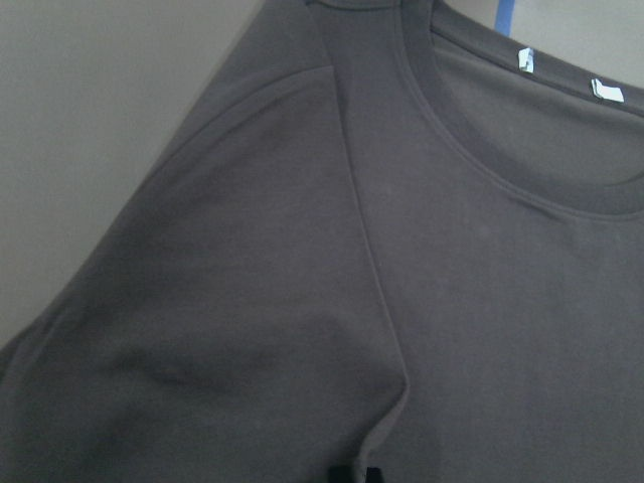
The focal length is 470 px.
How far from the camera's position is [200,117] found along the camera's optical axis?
0.705 feet

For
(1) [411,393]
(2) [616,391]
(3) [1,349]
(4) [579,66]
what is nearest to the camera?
(3) [1,349]

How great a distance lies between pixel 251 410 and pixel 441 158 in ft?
0.493

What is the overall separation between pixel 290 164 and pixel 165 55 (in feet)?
0.260

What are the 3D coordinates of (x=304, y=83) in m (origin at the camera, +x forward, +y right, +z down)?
(0.233, -0.009, -0.080)

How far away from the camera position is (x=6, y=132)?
193 mm

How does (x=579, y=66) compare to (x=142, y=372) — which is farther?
(x=579, y=66)

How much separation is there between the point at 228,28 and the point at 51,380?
0.177 meters

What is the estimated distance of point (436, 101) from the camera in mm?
248

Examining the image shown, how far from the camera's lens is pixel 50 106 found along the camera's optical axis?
7.91 inches

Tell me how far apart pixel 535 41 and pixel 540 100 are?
0.044 meters

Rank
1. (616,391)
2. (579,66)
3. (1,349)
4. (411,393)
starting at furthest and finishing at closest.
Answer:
1. (579,66)
2. (616,391)
3. (411,393)
4. (1,349)

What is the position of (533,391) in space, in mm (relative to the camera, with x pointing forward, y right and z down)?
(209, 95, 66)

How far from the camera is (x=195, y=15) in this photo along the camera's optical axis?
232 millimetres

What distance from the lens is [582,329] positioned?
0.738ft

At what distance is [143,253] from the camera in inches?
7.42

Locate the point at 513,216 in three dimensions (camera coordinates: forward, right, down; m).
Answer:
(0.237, 0.097, -0.014)

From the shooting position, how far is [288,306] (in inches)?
7.68

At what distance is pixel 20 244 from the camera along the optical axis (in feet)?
0.592

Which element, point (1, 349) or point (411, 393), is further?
point (411, 393)

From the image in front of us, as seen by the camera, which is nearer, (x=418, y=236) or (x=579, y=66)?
(x=418, y=236)

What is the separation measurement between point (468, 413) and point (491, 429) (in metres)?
0.012

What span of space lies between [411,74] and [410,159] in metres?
0.051
